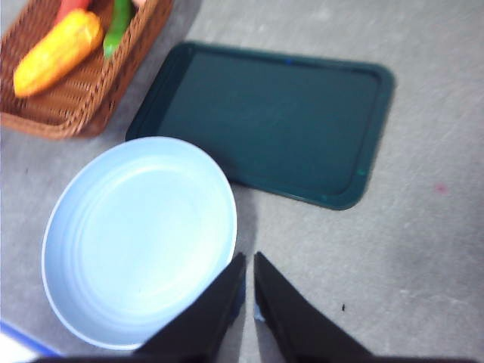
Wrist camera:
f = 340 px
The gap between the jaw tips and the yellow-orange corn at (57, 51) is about 0.416 meters.
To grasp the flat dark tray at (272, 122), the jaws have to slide right.
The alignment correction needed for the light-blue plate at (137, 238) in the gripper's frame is 0.113 meters to the left and 0.108 meters down.
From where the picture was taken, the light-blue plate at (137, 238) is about 0.346 meters away.
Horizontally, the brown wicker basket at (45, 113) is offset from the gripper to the left.
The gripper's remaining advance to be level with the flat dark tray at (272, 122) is 0.253 meters.
